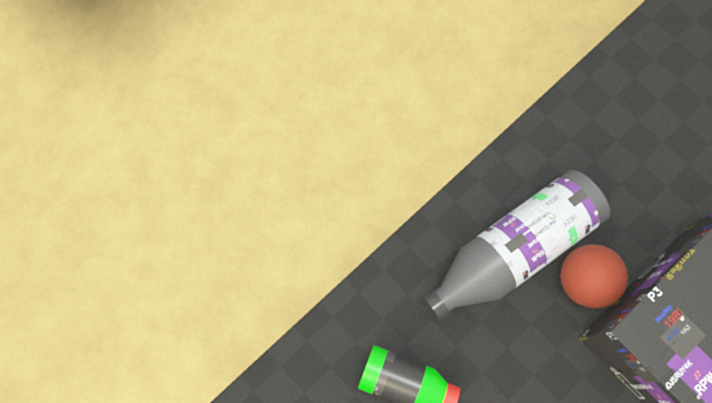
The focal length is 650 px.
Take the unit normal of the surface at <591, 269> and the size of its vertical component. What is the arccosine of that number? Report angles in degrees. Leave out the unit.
23
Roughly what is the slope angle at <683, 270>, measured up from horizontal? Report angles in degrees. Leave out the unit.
0
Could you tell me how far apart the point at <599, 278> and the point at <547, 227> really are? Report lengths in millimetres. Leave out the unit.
71
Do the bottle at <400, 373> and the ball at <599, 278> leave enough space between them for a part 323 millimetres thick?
No
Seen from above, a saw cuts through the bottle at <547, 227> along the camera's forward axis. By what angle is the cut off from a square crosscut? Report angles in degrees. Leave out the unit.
35
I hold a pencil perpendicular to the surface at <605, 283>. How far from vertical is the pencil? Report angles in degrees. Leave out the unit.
21
